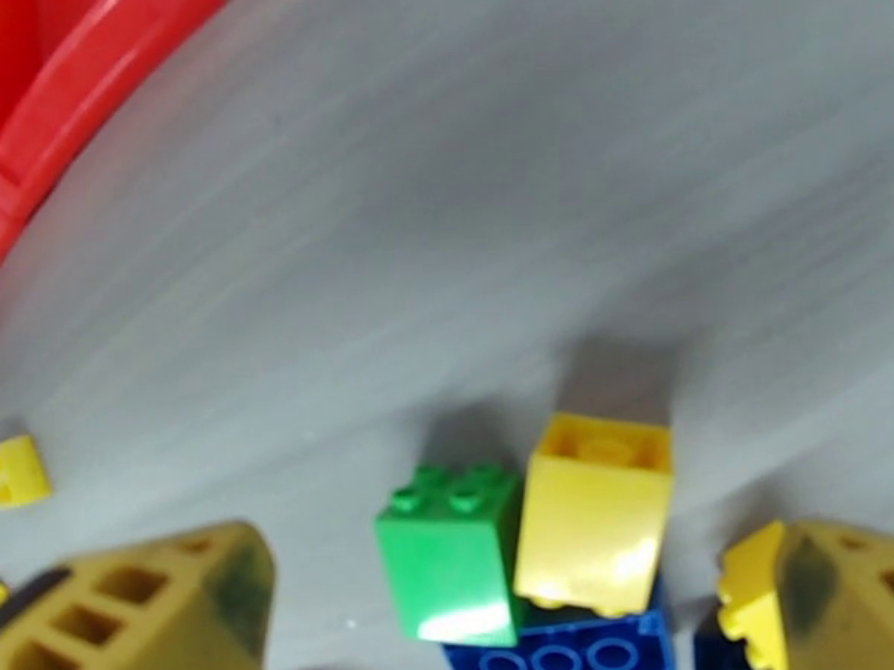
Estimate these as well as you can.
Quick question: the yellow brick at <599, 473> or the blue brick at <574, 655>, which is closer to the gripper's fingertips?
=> the yellow brick
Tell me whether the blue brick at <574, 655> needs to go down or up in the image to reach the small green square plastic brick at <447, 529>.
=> up
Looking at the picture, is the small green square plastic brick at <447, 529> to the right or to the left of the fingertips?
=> left
